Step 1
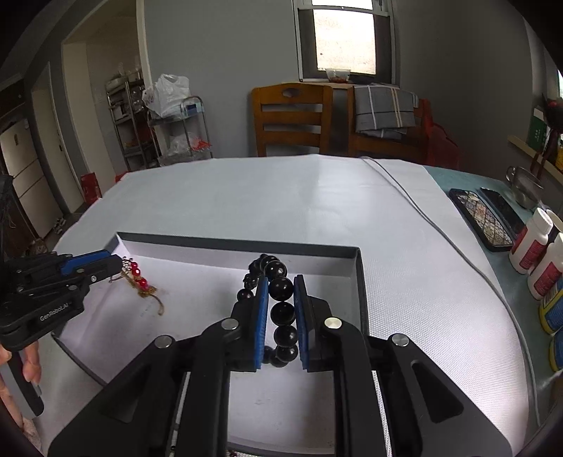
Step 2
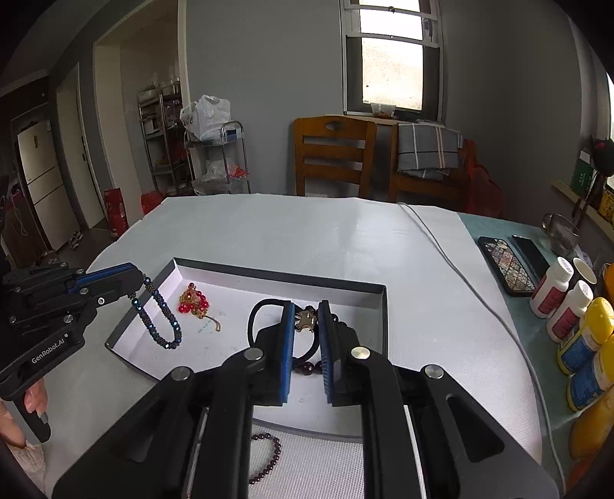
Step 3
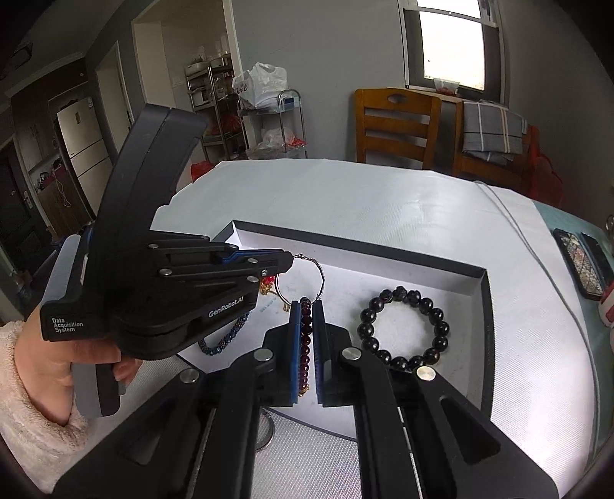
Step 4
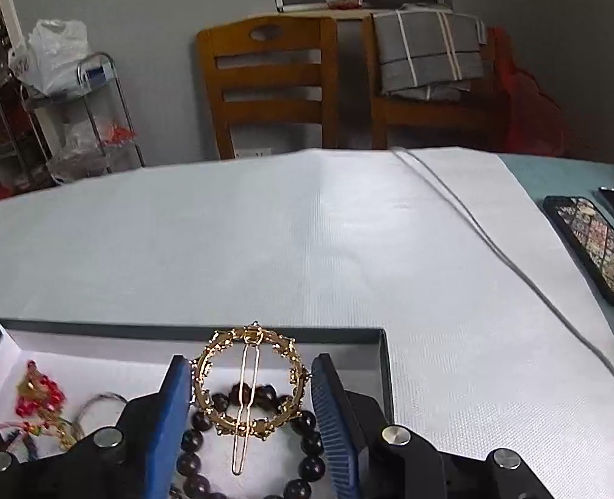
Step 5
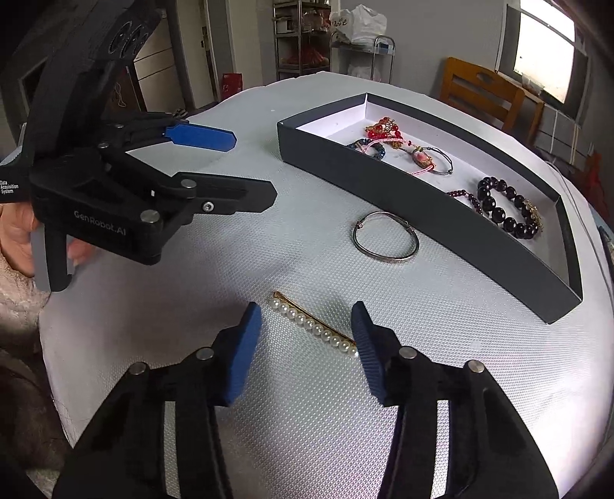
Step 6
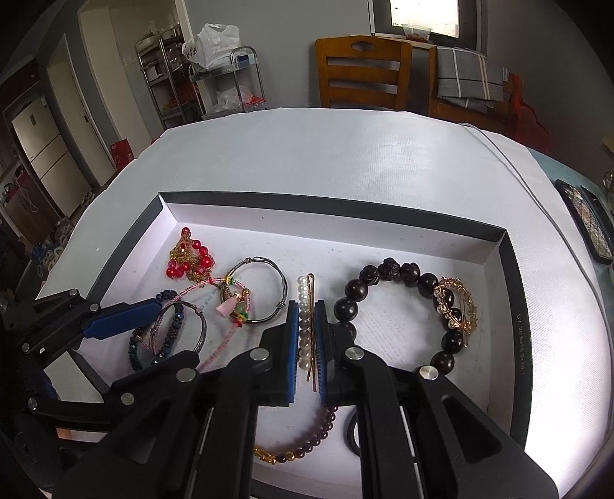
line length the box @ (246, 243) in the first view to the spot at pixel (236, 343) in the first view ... 13.7 cm
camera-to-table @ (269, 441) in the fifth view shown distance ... 8.6 cm
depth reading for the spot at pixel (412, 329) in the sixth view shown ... 13.0 cm
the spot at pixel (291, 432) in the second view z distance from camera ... 15.4 cm
